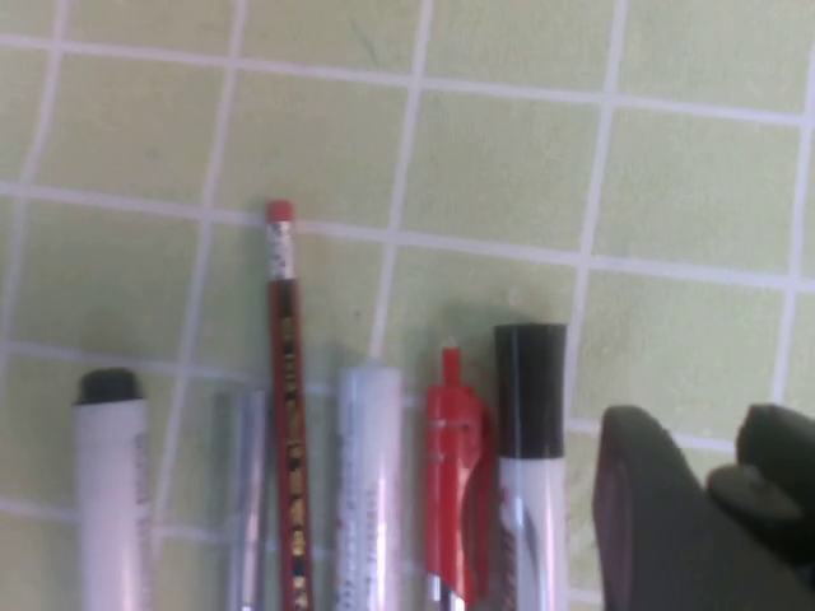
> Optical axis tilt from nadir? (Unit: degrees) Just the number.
6
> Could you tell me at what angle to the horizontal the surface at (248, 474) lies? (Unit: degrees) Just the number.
5
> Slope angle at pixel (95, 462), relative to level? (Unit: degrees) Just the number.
3
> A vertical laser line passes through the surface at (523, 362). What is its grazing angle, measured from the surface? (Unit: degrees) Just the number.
84
